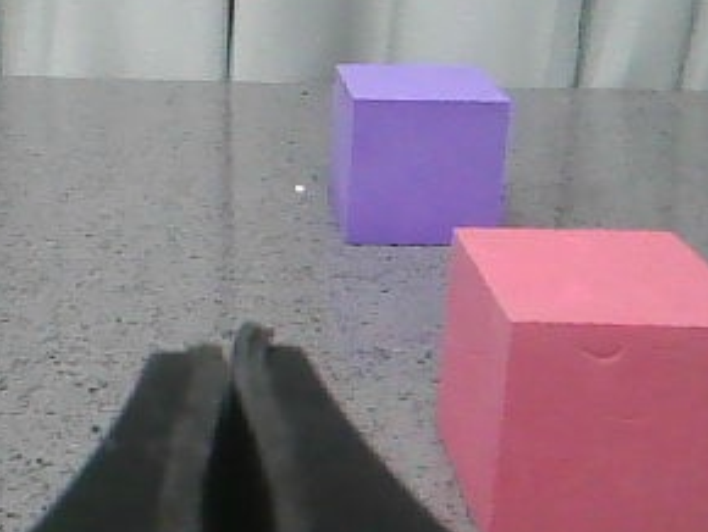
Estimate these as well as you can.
1. Need the farther of the purple cube located at (x=418, y=152) and the pink-red cube located at (x=599, y=386) from the camera.
A. the purple cube
B. the pink-red cube
A
2. For the point at (x=316, y=223) and the point at (x=469, y=472), how much farther from the camera is the first?
A. 128 mm
B. 262 mm
C. 183 mm
C
3. Compute the depth of the point at (x=648, y=352) in camera coordinates.
A. 167 mm
B. 283 mm
B
4. whats closer to the camera the point at (x=699, y=59) or the point at (x=687, y=394)
A. the point at (x=699, y=59)
B. the point at (x=687, y=394)
B
